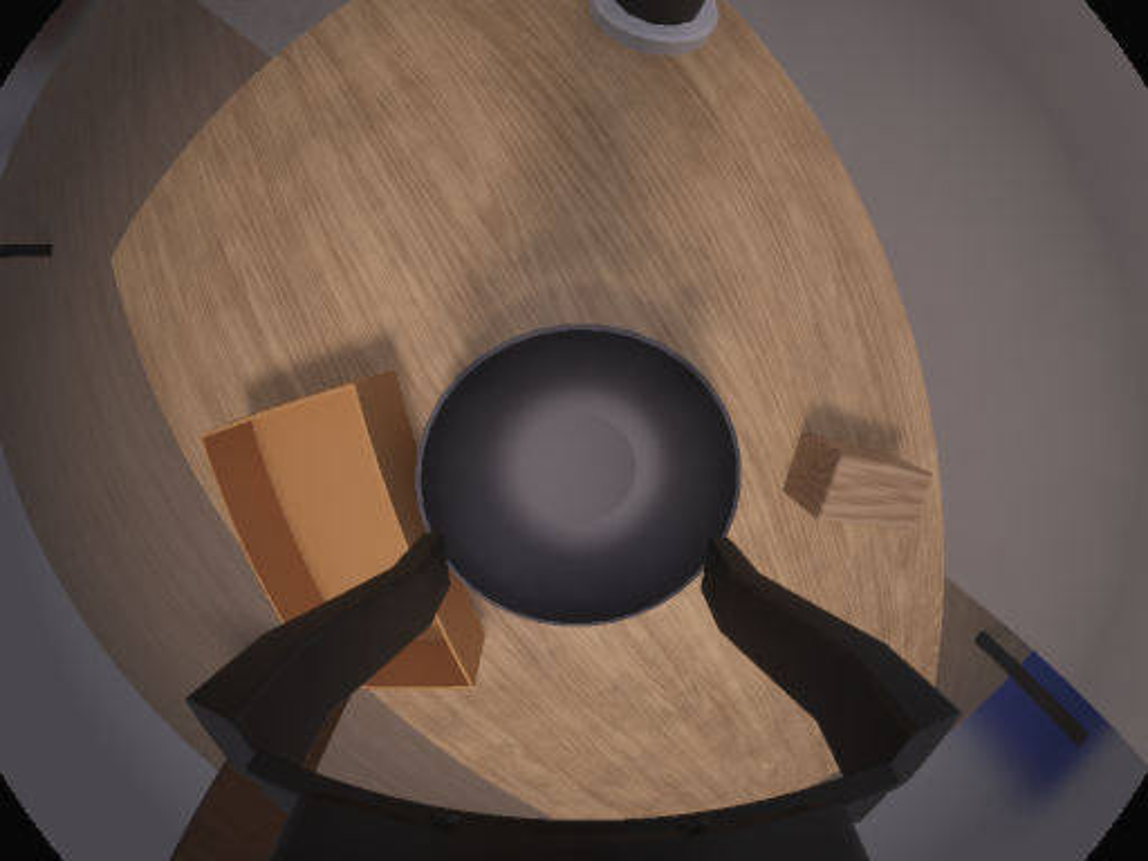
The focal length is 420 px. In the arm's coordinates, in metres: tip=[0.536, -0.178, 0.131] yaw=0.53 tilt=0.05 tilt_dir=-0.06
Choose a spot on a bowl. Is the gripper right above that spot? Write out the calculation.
Bowl: at (579, 474)
Spot straight below the gripper: (568, 448)
Gap right in the picture ~ 0.007 m
Gap up in the picture ~ -0.017 m
Picture right, in the arm's axes = (cos(yaw), sin(yaw)) = (cos(0.53), sin(0.53)) = (0.863, 0.506)
Picture up, in the arm's axes = (-sin(yaw), cos(yaw)) = (-0.506, 0.863)
Move = gap right * picture right + gap up * picture up = 0.007 * (0.863, 0.506) + (-0.017) * (-0.506, 0.863) = (0.015, -0.011) m
New position = tip + move = (0.536, -0.178) + (0.015, -0.011) = (0.551, -0.189) m
Distance to move = sqrt(0.015**2 + (-0.011)**2) = 0.019 m
Lined up (within 0.02 m)? 0.019 < 0.02, so yes
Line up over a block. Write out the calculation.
Block: at (855, 483)
Spot straight below the gripper: (568, 448)
Gap right in the picture ~ 0.184 m
Gap up in the picture ~ -0.009 m
Picture right, in the arm's axes = (cos(yaw), sin(yaw)) = (cos(0.53), sin(0.53)) = (0.863, 0.506)
Picture up, in the arm's axes = (-sin(yaw), cos(yaw)) = (-0.506, 0.863)
Move = gap right * picture right + gap up * picture up = 0.184 * (0.863, 0.506) + (-0.009) * (-0.506, 0.863) = (0.163, 0.085) m
New position = tip + move = (0.536, -0.178) + (0.163, 0.085) = (0.699, -0.093) m
Distance to move = sqrt(0.163**2 + 0.085**2) = 0.184 m
Lined up already (within 0.02 m)? 0.184 >= 0.02, so no
